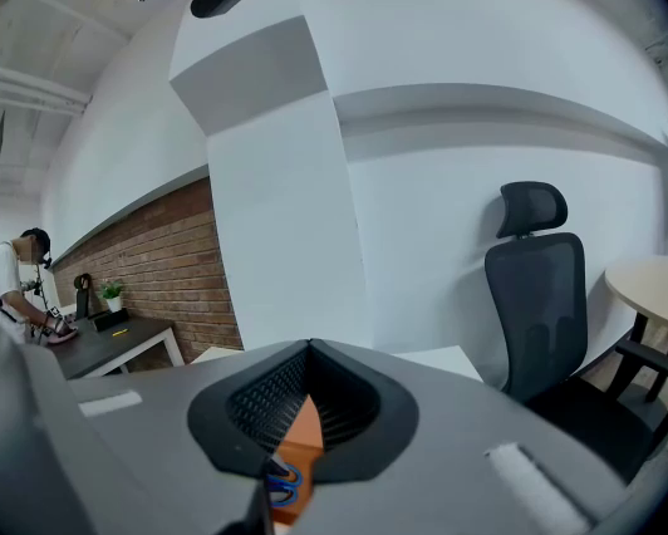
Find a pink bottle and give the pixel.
Can't see any pink bottle

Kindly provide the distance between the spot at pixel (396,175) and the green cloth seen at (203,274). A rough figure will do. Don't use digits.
Not in view

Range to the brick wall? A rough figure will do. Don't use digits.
Seventy-nine centimetres

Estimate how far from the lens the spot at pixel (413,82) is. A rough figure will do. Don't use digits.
Thirty-five centimetres

